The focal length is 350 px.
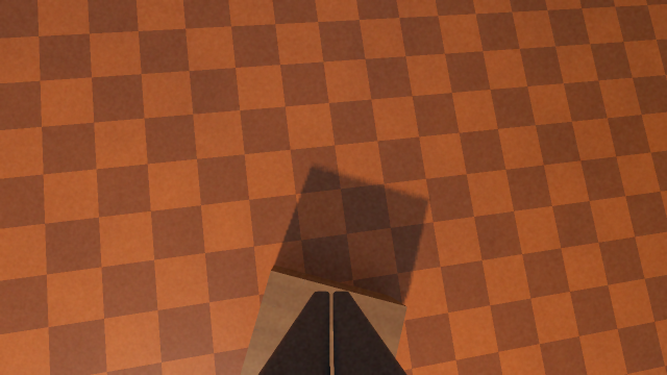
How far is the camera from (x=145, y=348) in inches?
6.96

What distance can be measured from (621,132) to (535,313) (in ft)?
0.432

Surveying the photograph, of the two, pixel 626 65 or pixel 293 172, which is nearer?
pixel 293 172

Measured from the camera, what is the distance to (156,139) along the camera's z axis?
7.54 inches

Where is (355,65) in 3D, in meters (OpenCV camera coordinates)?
(0.014, -0.074, 0.211)

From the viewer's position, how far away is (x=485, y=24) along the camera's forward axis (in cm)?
22.6

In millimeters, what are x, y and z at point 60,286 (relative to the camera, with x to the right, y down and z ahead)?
(-138, 50, 176)

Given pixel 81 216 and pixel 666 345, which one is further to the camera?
pixel 666 345

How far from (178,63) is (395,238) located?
15.9cm

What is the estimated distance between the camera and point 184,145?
19.3 cm

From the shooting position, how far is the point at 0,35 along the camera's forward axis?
7.44 inches

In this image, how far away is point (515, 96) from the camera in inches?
8.71

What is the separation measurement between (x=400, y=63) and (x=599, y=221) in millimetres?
158

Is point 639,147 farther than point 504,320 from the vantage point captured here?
Yes

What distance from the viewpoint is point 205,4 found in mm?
205

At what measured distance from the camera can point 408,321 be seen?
7.65 inches

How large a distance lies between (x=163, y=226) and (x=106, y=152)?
0.050 m
